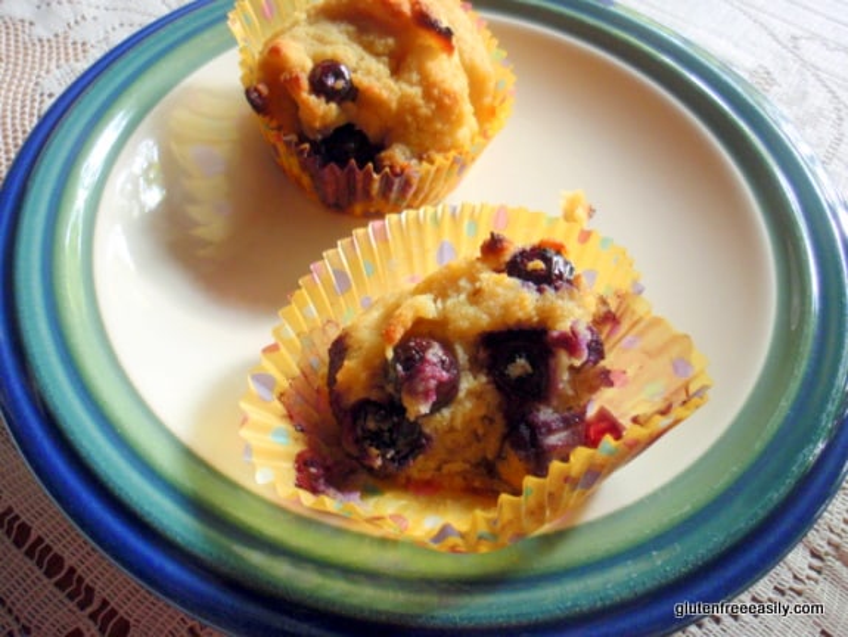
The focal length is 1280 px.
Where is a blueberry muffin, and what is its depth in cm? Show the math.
Location: (474, 372)
Opposite edges: (303, 457), (609, 310)
Span in the image = √((609 − 303)² + (457 − 310)²) = 339 px
Physical span ≈ 7.1 cm
Depth = focal length × physical span ÷ span in the image = 1280 × 7.1 ÷ 339 = 26.8 cm
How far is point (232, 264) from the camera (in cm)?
32.0
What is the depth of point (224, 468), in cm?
27.3
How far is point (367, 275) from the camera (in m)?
0.297
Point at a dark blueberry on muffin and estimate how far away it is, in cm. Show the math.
Location: (382, 437)
Opposite edges: (347, 420), (419, 453)
Span in the image = √((419 − 347)² + (453 − 420)²) = 79 px
Physical span ≈ 1.6 cm
Depth = focal length × physical span ÷ span in the image = 1280 × 1.6 ÷ 79 = 25.9 cm
